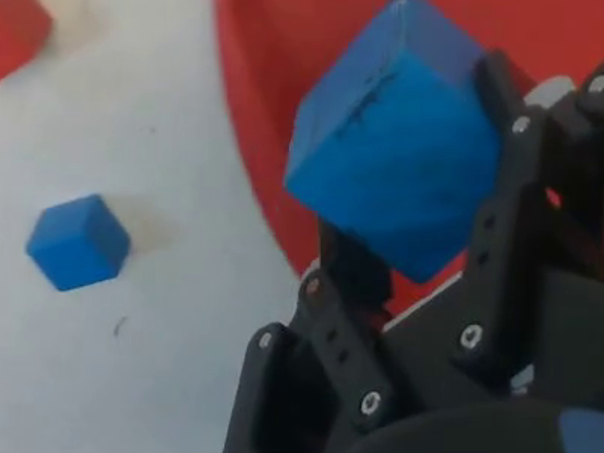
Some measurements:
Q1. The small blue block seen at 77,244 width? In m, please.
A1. 0.039 metres

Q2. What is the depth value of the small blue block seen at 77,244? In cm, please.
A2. 38.8 centimetres

